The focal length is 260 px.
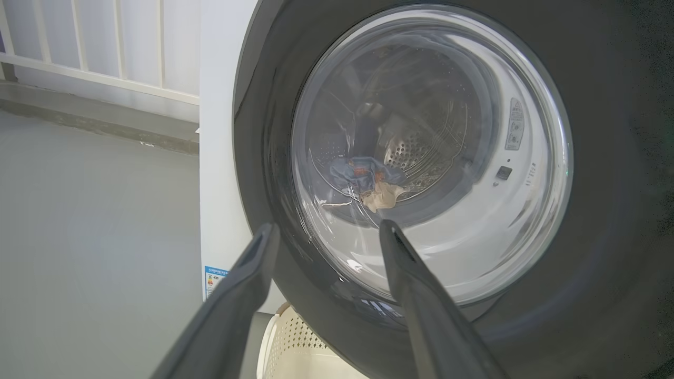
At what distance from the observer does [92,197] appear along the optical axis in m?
0.764

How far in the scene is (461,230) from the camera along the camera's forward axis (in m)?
0.449

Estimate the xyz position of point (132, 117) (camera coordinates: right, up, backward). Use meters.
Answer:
(-0.880, 0.287, -1.082)

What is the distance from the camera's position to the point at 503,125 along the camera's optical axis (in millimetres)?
370

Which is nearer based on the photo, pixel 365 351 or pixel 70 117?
pixel 365 351

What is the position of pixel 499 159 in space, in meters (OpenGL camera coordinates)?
(0.257, 0.037, -0.396)

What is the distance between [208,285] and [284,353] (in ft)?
0.676

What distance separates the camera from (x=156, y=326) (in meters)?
0.504

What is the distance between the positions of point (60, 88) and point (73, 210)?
79.5 centimetres

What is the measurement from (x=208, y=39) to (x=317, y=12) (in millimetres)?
148

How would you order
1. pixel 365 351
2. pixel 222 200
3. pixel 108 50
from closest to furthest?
pixel 365 351, pixel 222 200, pixel 108 50

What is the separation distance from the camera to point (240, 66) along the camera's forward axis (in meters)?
0.305

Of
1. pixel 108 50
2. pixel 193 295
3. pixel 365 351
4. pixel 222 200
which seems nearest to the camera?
pixel 365 351

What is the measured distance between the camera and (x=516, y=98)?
0.349 m

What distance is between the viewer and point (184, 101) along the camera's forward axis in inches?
40.80

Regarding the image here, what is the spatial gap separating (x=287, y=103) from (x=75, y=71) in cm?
127.1

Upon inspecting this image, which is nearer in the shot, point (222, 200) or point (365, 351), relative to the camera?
point (365, 351)

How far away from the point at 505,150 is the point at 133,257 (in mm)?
838

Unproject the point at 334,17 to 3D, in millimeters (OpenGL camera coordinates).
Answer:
(-2, 183, -278)

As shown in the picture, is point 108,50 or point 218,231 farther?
point 108,50

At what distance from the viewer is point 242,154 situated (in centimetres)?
35.4

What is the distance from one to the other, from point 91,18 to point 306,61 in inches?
45.52

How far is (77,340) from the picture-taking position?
1.457ft
